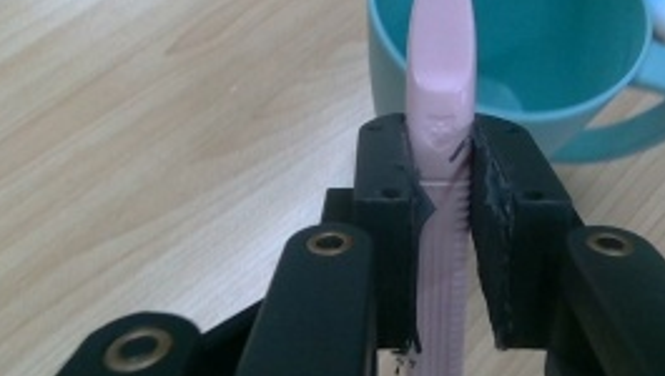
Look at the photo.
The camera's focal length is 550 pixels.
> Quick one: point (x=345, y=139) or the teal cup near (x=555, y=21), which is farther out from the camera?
Measured from the camera, the farther of the teal cup near (x=555, y=21) and point (x=345, y=139) is point (x=345, y=139).
